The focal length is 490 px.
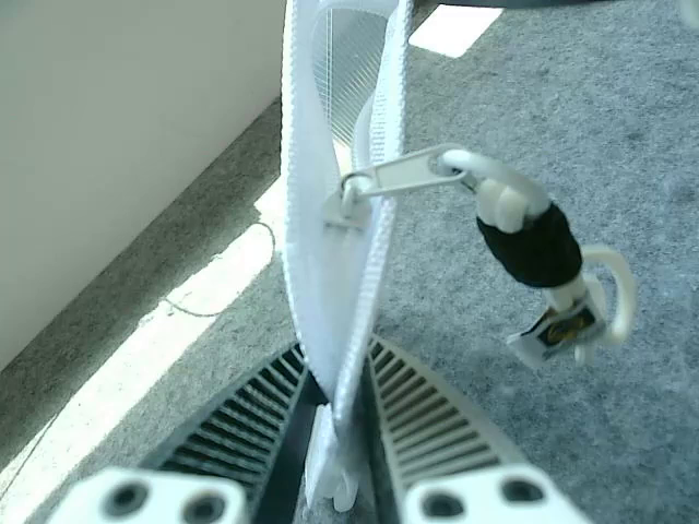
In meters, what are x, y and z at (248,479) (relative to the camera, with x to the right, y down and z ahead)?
(-0.016, 0.035, 0.080)

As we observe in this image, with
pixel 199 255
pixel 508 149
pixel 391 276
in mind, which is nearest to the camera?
pixel 391 276

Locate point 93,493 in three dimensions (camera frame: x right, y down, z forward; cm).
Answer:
(-3.6, 3.2, 7.0)

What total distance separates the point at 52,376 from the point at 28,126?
20.3 cm

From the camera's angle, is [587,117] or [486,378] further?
[587,117]

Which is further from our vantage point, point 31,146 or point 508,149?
point 31,146

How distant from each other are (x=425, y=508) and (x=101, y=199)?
46.0cm

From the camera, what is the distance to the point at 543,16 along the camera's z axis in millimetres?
426

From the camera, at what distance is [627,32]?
37.2cm

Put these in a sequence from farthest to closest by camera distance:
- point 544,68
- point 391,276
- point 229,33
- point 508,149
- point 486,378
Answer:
point 229,33 > point 544,68 > point 508,149 > point 391,276 > point 486,378

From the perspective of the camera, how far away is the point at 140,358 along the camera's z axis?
14.82 inches

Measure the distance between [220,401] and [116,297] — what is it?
385 mm

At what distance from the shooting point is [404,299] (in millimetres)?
309

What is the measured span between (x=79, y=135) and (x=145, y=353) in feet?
0.648

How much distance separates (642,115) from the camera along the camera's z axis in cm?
31.9

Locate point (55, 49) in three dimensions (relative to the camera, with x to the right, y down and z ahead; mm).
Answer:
(-231, -168, 388)

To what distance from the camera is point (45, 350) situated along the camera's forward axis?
17.04 inches

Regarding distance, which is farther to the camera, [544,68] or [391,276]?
[544,68]

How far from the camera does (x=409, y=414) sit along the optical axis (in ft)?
0.299

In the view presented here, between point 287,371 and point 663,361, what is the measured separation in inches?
7.82

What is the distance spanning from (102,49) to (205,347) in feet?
0.869

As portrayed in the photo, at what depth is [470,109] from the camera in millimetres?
392

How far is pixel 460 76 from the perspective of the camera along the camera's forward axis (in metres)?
0.425
